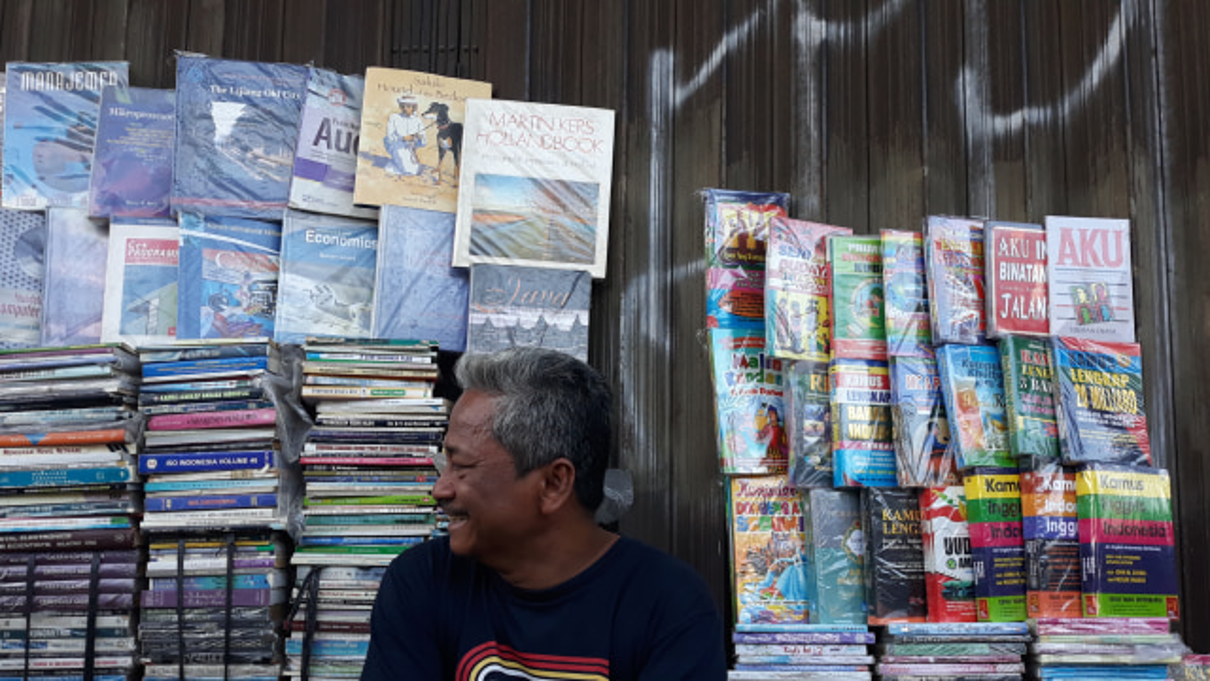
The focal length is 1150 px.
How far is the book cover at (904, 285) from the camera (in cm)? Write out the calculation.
Edges: (898, 230), (911, 356)
Actual span: about 35.0 cm
Span in pixels = sqrt((911 - 898)^2 + (356 - 230)^2) = 127 px
Distance from the camera = focal length * actual span / span in pixels = 1150 * 35.0 / 127 = 316.9 cm
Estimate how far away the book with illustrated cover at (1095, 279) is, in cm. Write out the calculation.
Edges: (1088, 217), (1094, 340)
Actual span: about 34.3 cm
Span in pixels = sqrt((1094 - 1088)^2 + (340 - 217)^2) = 123 px
Distance from the camera = focal length * actual span / span in pixels = 1150 * 34.3 / 123 = 320.7 cm
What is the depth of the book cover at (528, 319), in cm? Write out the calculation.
Edges: (467, 313), (590, 313)
Actual span: about 35.1 cm
Span in pixels = 590 - 467 = 123 px
Distance from the camera = focal length * actual span / span in pixels = 1150 * 35.1 / 123 = 328.2 cm
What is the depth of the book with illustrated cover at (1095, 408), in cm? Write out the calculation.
Edges: (1101, 341), (1101, 463)
Actual span: about 32.8 cm
Span in pixels = 463 - 341 = 122 px
Distance from the camera = focal length * actual span / span in pixels = 1150 * 32.8 / 122 = 309.2 cm
